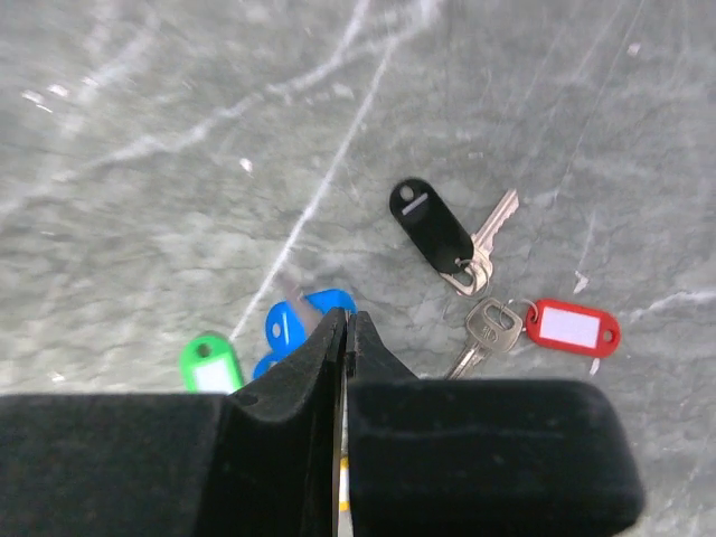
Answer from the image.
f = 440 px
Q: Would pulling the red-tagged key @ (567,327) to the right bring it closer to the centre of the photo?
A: No.
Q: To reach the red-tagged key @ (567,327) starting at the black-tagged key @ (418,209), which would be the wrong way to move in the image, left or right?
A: Left.
